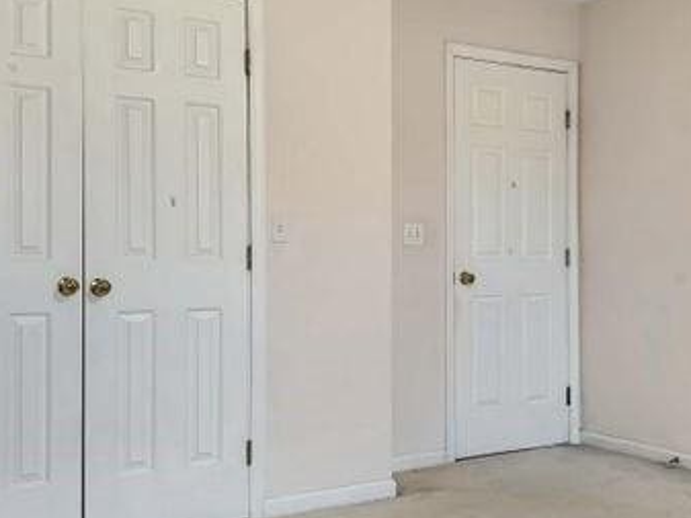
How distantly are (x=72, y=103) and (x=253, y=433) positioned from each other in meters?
1.45

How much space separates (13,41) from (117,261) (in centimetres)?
85

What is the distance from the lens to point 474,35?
4.69m

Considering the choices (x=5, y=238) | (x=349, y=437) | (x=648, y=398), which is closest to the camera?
(x=5, y=238)

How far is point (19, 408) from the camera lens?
3.24 meters

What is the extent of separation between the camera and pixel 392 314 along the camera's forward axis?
429 centimetres

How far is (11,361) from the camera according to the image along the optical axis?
3230 mm

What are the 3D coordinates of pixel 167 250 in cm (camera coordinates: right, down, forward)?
(-68, -3, 349)

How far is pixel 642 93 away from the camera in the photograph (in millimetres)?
4622

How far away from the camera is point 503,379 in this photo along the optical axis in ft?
15.6

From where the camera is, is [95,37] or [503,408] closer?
[95,37]

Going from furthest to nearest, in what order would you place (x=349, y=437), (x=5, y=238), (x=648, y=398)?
(x=648, y=398)
(x=349, y=437)
(x=5, y=238)

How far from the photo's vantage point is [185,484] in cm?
352

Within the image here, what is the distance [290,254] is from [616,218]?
204 centimetres

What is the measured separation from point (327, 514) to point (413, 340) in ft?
3.73

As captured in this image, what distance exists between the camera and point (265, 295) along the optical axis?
3662 millimetres

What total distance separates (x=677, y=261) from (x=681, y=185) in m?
0.39

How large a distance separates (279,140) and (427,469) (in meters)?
1.86

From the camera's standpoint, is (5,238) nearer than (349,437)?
Yes

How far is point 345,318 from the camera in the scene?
3835mm

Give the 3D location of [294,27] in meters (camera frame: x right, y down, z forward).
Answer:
(-0.21, -0.97, 3.72)

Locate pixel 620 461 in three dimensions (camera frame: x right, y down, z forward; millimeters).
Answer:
(1436, 1061, 4493)
